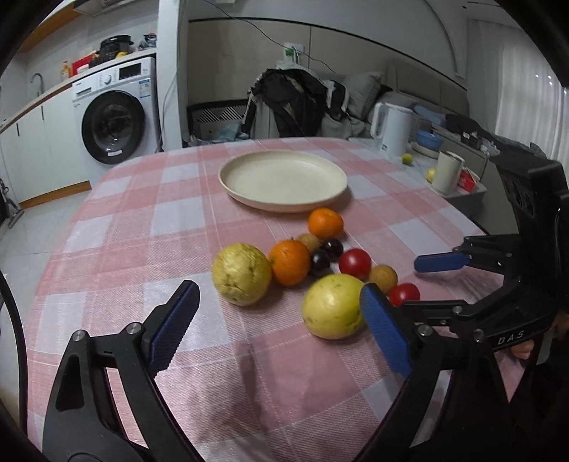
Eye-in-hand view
Is it the washing machine seen at (113, 113) or the cup seen at (446, 172) that's closer to the camera?
cup
Find the distance between the white kettle seen at (392, 130) and the camera. I need it in centimeters.
78.8
the camera and the cream plate seen at (282, 179) more than 20 centimetres apart? (Y/N)
Y
Where along the depth axis is the point at (353, 97), counting from the camera, in centimeters?
135.4
Distance of the point at (350, 79) from camera < 67 centimetres? (Y/N)
N
